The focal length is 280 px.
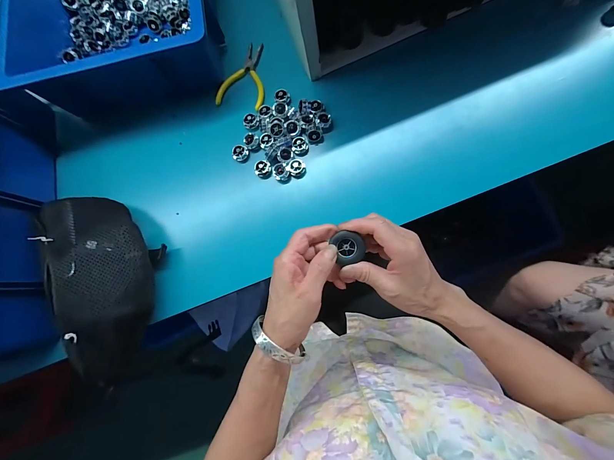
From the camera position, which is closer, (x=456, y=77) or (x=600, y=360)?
(x=456, y=77)

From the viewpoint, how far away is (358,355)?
0.374m

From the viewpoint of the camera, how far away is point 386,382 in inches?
11.41

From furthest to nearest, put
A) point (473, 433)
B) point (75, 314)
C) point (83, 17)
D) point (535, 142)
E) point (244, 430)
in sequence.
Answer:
1. point (83, 17)
2. point (535, 142)
3. point (75, 314)
4. point (244, 430)
5. point (473, 433)

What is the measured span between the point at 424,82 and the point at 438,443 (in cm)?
45.0

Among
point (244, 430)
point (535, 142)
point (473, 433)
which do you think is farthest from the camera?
point (535, 142)

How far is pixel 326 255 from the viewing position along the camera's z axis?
278 mm

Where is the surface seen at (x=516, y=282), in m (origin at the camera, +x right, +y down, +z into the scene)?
(0.461, 0.116, 0.613)

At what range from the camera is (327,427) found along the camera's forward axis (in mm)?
238

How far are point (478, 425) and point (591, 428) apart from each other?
111 millimetres

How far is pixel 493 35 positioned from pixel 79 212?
2.223 feet

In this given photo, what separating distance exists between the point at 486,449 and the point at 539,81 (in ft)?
1.542

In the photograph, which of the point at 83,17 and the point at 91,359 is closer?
the point at 91,359

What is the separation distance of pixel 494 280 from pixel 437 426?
91.9 cm

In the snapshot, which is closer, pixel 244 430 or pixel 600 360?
pixel 244 430

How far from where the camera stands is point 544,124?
39.1 centimetres

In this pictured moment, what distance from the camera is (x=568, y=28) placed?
1.318ft

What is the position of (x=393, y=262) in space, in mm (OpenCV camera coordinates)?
(85, 32, 275)

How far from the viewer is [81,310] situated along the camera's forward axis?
1.135 ft

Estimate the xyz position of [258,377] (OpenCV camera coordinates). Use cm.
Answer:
(-4.6, 14.1, 26.6)

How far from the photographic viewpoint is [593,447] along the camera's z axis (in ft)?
0.643

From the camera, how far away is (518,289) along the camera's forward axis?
0.613 m

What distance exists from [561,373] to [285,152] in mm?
416
